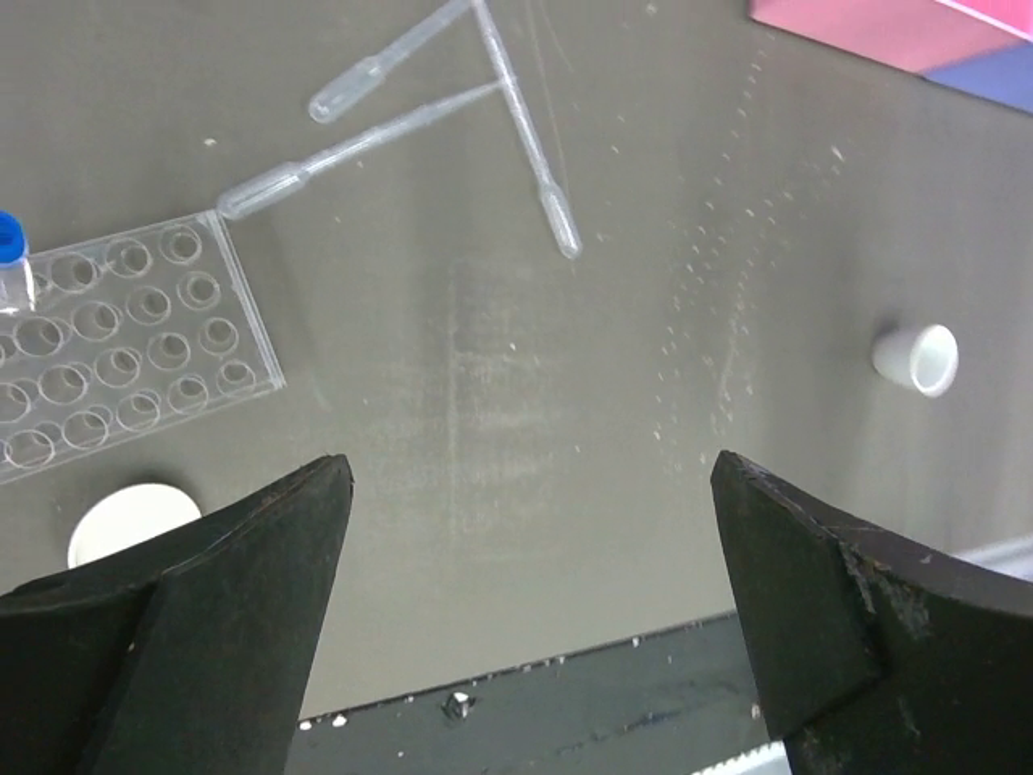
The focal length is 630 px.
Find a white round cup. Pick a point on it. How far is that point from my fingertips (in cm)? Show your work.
Where the fingertips would meet: pixel (528, 470), depth: about 14.9 cm
White round cup: pixel (915, 359), depth: about 41.7 cm
Forward = object depth - fingertip depth = 41.7 - 14.9 = 26.8 cm
Right of the fingertips: about 26.0 cm
Down from the fingertips: about -3.9 cm
Straight-line distance = sqrt(forward^2 + right^2 + down^2) = sqrt(26.8^2 + 26.0^2 + (-3.9)^2) = 37.5 cm
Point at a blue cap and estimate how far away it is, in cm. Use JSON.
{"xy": [8, 241], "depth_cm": 23.1}
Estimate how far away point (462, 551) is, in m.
0.348
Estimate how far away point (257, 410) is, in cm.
29.3
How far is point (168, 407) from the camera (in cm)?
27.7
